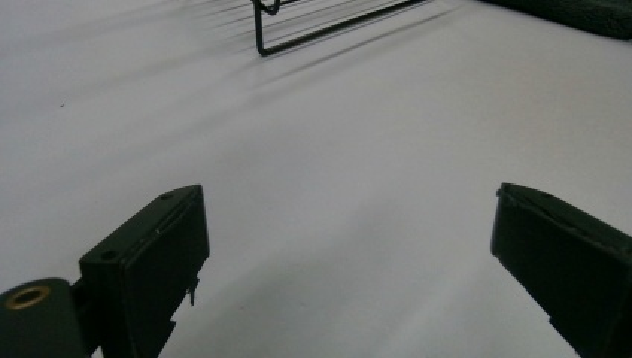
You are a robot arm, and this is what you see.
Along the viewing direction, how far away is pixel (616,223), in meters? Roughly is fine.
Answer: 0.17 meters
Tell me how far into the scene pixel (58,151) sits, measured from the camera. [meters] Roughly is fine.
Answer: 0.16 meters
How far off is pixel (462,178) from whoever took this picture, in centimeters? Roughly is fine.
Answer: 18 centimeters
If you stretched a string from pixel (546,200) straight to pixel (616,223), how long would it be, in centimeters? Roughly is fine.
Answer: 14 centimeters
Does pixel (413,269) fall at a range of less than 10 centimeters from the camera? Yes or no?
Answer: No
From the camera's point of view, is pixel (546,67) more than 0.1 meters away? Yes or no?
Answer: Yes
